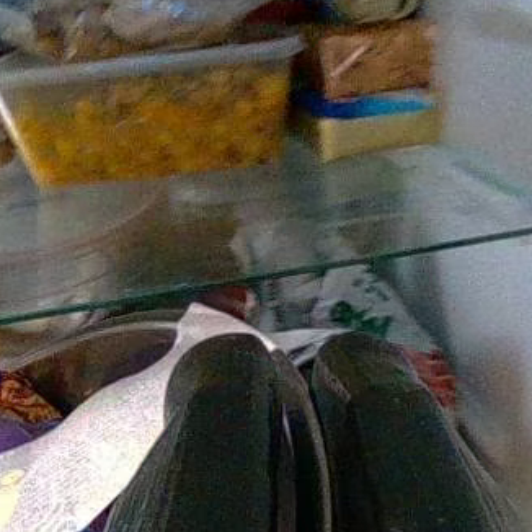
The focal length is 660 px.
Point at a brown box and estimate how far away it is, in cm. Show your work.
Pixel: (382, 56)
Edge pixels: (302, 63), (431, 55)
Apparent span = √((431 − 302)² + (63 − 55)²) = 129 px
Real span ≈ 6.7 cm
Distance from the camera = focal length × real span ÷ apparent span = 660 × 6.7 ÷ 129 = 34.3 cm
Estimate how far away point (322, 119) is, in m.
0.341
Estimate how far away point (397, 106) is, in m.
0.342
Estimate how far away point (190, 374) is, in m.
0.088
